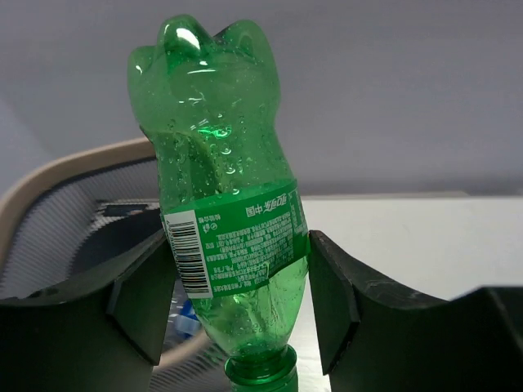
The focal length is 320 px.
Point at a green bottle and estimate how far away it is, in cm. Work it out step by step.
Pixel: (204, 91)
Opposite edges: (162, 218), (296, 191)
Size in the image = √((296 − 162)² + (218 − 191)²) = 137 px
True size ≈ 5.4 cm
Depth = focal length × true size ÷ size in the image = 320 × 5.4 ÷ 137 = 12.6 cm
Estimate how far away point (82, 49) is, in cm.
47.9
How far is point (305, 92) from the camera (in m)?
0.511
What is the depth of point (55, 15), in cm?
44.4
